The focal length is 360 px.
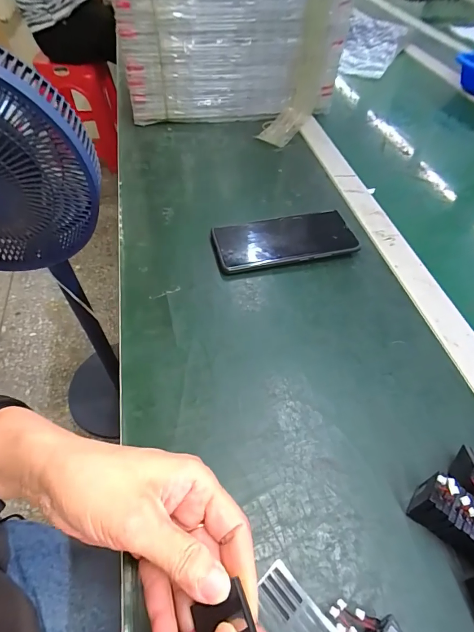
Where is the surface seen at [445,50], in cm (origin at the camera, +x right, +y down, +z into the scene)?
(53.2, -68.0, 91.0)

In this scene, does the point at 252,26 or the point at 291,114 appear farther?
the point at 291,114

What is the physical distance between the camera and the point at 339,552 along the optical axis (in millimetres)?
236

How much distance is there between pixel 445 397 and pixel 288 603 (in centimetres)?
20.2

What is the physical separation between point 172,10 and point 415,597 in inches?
26.34

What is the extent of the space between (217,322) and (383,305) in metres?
0.17

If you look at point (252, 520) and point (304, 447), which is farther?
point (304, 447)

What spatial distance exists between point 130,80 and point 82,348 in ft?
2.73

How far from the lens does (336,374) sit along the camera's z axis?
0.32 m

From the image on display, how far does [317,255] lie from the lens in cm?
40.2

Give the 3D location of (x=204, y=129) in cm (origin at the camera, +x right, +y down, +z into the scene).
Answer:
(-5.5, -31.0, 59.2)

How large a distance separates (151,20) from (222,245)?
0.34 meters

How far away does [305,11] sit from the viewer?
51.5 centimetres

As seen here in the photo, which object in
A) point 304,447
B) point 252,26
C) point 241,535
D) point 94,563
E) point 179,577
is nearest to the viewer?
point 179,577

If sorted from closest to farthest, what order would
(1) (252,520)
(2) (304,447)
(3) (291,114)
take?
(1) (252,520) < (2) (304,447) < (3) (291,114)

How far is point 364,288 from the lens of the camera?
15.20 inches

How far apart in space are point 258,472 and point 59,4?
1.63 metres

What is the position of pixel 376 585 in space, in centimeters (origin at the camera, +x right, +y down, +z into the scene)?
(8.9, 17.2, 22.6)

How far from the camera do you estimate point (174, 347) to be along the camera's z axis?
0.33m

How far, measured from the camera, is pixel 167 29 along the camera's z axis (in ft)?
1.60

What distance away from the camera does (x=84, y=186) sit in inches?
18.10

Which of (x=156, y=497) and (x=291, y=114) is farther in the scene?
(x=291, y=114)

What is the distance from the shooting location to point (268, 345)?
0.33 meters
